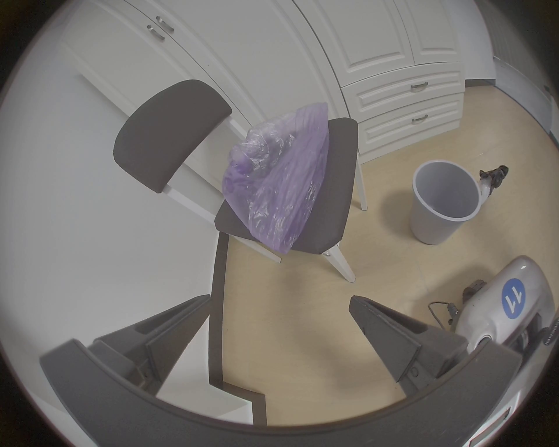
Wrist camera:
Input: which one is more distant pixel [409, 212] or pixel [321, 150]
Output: pixel [409, 212]
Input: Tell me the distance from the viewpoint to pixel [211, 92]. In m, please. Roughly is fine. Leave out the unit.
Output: 0.37
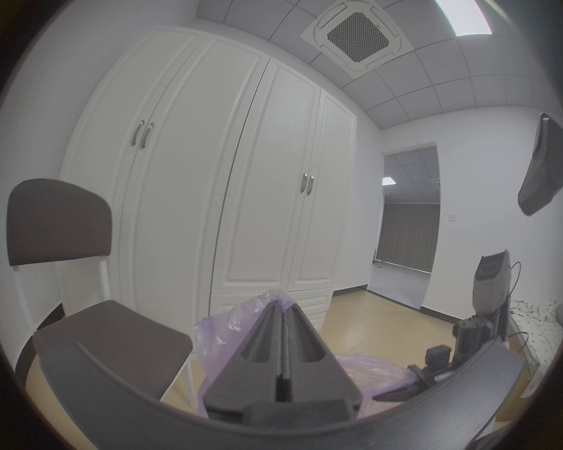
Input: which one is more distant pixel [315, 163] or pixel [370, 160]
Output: pixel [370, 160]
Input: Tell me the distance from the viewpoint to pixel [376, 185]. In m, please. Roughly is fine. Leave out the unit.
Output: 2.20
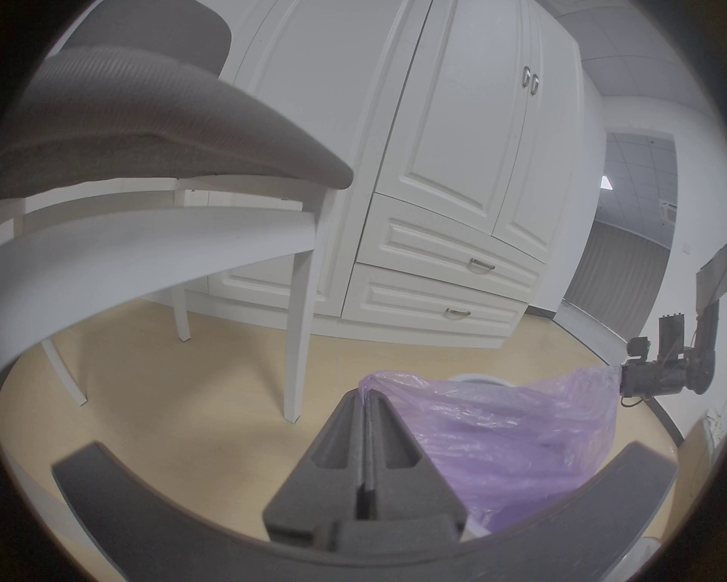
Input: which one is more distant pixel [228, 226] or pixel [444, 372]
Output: pixel [444, 372]
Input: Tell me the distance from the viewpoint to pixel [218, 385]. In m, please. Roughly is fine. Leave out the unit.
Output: 0.34
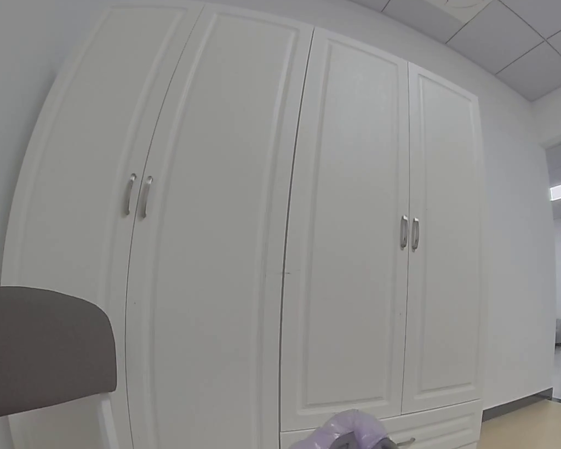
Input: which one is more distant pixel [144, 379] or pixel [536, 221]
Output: pixel [536, 221]
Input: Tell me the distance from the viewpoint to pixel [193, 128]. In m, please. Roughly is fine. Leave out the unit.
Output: 0.82
